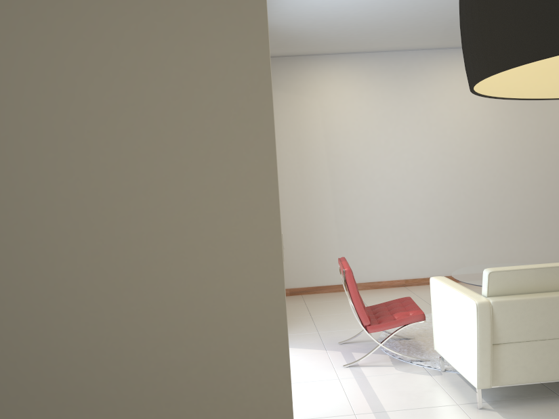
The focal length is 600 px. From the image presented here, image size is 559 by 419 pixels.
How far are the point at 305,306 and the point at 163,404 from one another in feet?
17.2

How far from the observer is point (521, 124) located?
8097mm

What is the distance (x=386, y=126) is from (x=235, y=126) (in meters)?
6.15

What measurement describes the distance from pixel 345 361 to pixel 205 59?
3.64 m

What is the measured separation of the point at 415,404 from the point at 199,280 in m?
2.56

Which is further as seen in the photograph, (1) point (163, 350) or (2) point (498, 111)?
(2) point (498, 111)

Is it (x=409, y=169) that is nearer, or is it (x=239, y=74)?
(x=239, y=74)

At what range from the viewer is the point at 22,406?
214cm

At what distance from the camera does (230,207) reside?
2.14m

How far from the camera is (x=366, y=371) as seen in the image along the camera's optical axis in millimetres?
4873

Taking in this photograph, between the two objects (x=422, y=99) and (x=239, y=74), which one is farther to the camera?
(x=422, y=99)

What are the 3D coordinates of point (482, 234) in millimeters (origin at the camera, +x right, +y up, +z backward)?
(2774, -341, -8151)

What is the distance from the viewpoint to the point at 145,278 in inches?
84.1

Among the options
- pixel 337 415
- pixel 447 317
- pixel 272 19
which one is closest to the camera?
pixel 337 415

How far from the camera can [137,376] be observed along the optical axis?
2.15 metres

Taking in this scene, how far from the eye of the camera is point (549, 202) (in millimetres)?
8176

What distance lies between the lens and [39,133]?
6.86 ft

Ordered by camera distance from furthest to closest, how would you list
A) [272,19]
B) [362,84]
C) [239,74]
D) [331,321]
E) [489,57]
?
[362,84], [331,321], [272,19], [239,74], [489,57]

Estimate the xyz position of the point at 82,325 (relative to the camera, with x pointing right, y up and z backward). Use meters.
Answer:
(-0.69, -0.40, -2.14)

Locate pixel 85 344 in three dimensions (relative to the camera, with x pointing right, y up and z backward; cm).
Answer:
(-68, -47, -214)

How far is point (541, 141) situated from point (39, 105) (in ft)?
24.7

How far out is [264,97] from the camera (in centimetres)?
212

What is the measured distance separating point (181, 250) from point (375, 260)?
620 cm
